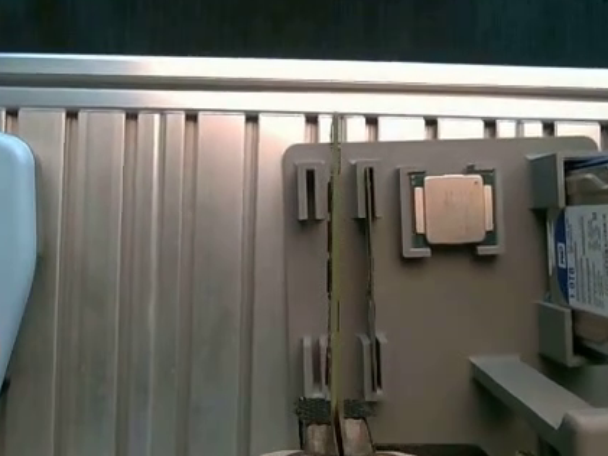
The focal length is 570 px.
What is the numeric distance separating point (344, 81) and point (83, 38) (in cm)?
100.0

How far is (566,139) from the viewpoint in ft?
1.224

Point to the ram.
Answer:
(337, 276)

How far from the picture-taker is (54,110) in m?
0.372

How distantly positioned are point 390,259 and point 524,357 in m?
0.108

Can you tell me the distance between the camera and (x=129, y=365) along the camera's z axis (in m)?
0.374

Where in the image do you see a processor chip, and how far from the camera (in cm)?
[451, 208], 35.5 cm

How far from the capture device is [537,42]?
4.008 feet

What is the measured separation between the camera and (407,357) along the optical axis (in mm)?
369

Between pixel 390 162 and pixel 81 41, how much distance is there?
1037 millimetres

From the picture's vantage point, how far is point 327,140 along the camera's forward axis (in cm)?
37.7

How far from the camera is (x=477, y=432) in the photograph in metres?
0.370

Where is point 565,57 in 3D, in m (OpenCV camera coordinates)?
(0.576, -0.377, 1.223)

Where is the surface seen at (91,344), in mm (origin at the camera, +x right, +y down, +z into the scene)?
(-138, 75, 374)

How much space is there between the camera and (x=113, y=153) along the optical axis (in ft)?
1.225

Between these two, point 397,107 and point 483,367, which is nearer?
point 483,367
